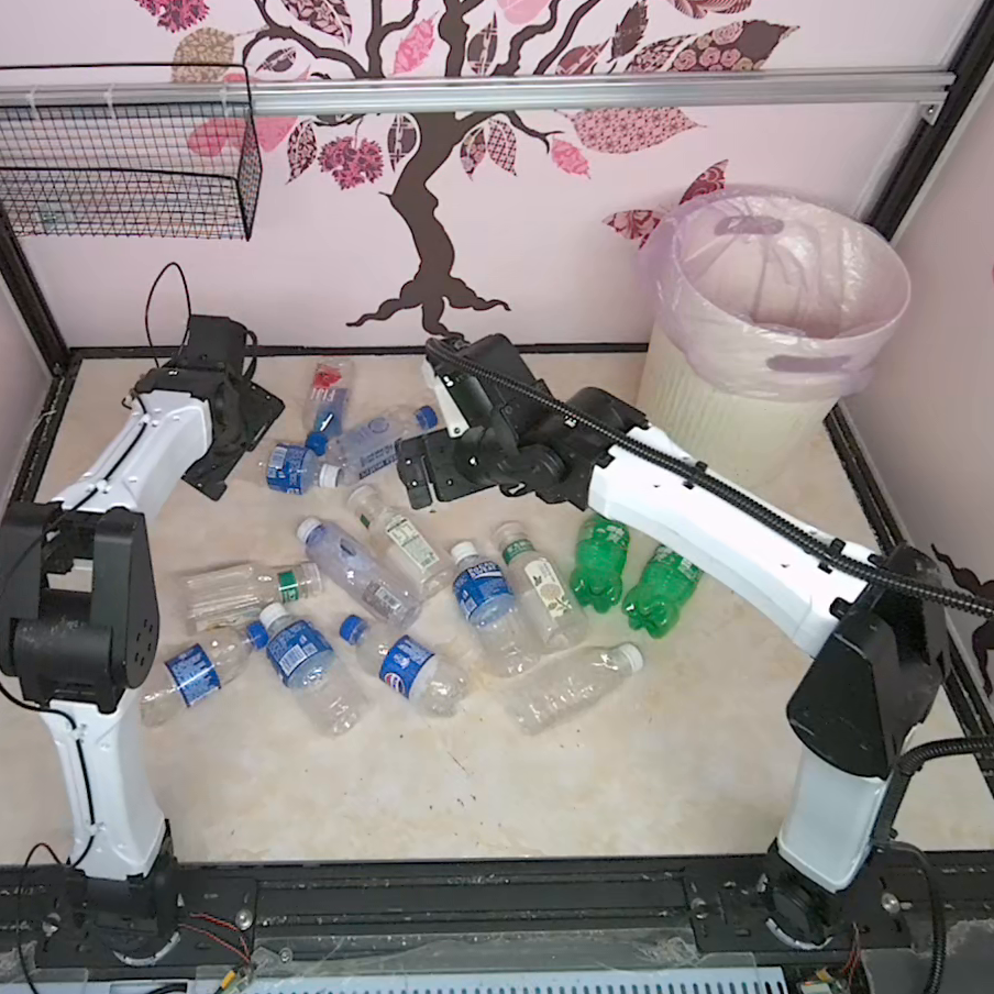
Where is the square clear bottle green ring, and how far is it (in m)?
(224, 595), 0.953 m
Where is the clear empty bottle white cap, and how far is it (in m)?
(534, 699), 0.881 m
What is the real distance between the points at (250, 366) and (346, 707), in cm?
37.1
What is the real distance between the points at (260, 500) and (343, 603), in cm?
19.4
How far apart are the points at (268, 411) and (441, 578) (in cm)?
28.3
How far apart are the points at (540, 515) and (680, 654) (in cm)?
23.8
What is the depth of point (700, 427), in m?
0.993
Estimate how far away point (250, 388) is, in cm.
92.8
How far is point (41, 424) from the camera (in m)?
1.206
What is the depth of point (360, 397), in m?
1.182
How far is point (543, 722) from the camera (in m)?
0.862
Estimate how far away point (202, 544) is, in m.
1.023
